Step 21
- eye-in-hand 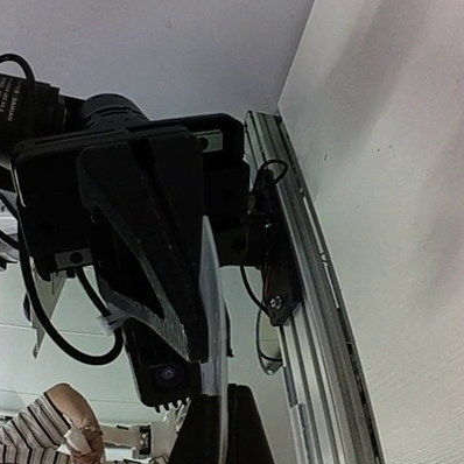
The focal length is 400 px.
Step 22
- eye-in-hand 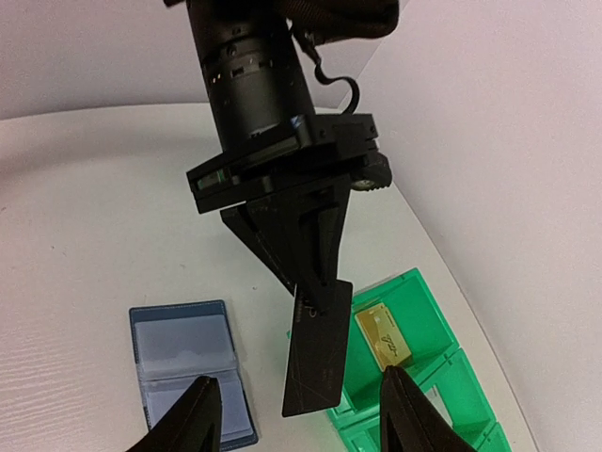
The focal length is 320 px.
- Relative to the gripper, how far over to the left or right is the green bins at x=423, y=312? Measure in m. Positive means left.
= -0.17
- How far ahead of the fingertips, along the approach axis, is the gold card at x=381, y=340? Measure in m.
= 0.23
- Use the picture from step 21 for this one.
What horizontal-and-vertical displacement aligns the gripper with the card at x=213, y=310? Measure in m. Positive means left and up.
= (+0.00, +0.02)
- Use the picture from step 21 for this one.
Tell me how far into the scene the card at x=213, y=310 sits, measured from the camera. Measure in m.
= 0.10
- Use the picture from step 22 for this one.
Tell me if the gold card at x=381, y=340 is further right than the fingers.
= Yep
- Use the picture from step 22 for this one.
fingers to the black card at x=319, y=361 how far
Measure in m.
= 0.09
